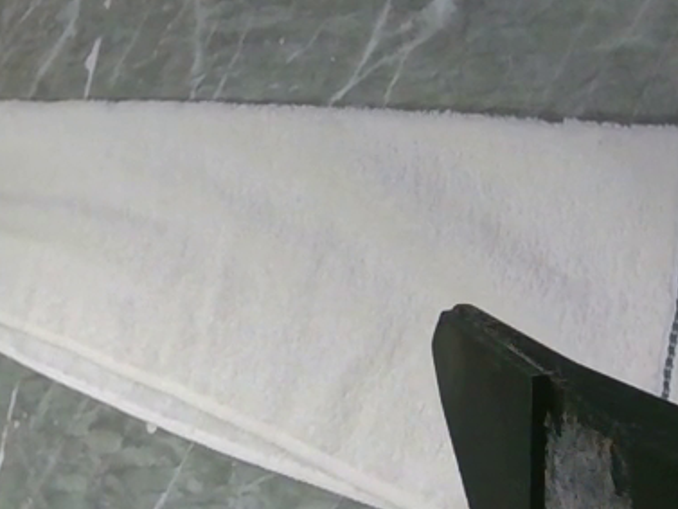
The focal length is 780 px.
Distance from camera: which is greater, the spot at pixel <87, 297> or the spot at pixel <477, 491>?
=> The spot at pixel <87, 297> is further.
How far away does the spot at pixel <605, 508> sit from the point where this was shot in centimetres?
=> Depth: 9cm.
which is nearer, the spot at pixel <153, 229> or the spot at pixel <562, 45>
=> the spot at pixel <562, 45>
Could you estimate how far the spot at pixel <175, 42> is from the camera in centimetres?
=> 42cm from the camera.
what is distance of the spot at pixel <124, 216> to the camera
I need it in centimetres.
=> About 41cm from the camera.
